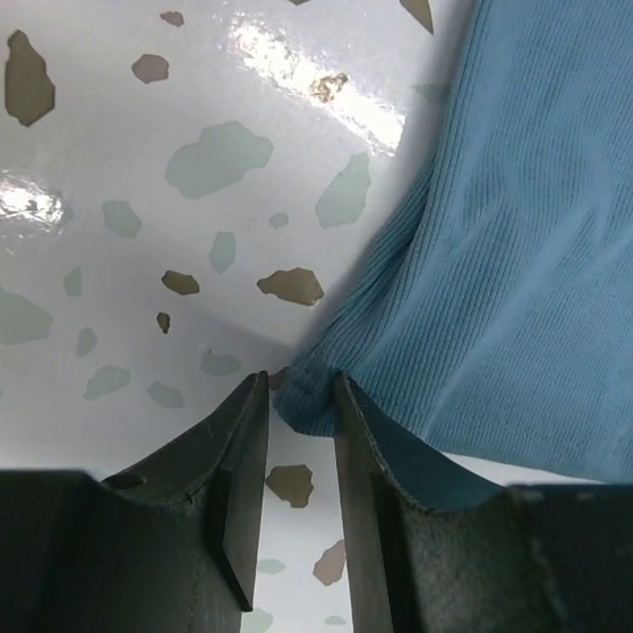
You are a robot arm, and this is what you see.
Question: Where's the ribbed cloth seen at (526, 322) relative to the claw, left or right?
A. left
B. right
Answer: B

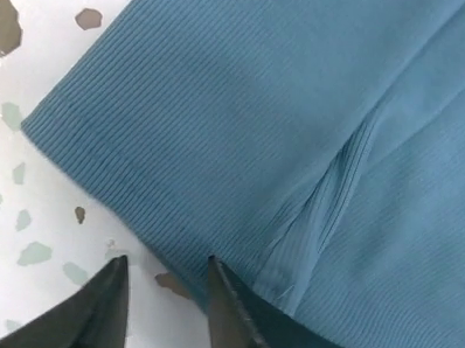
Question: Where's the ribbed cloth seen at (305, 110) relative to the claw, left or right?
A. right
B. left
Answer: A

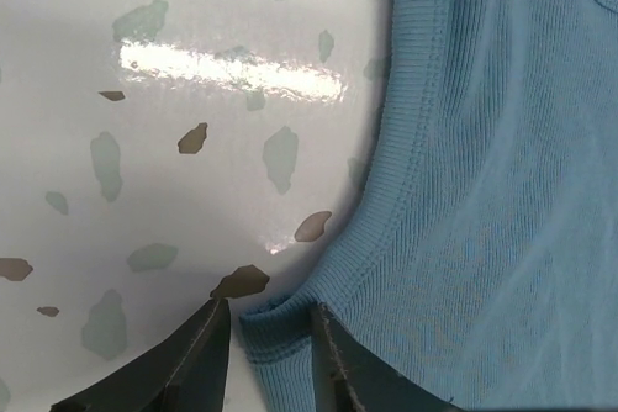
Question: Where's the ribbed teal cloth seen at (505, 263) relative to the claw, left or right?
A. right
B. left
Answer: A

